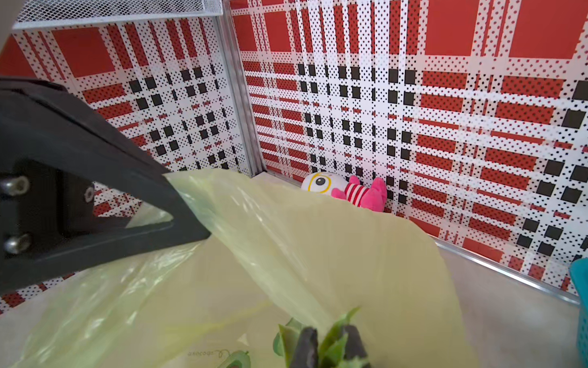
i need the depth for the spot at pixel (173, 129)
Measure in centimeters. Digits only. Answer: 70.1
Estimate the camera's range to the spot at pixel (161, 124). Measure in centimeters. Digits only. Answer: 68.1
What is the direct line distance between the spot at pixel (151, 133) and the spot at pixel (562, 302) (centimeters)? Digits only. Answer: 83.9
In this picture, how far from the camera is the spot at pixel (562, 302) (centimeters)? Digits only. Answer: 35.4
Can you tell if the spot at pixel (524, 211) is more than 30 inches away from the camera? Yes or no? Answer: no
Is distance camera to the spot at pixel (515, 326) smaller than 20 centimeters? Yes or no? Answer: no
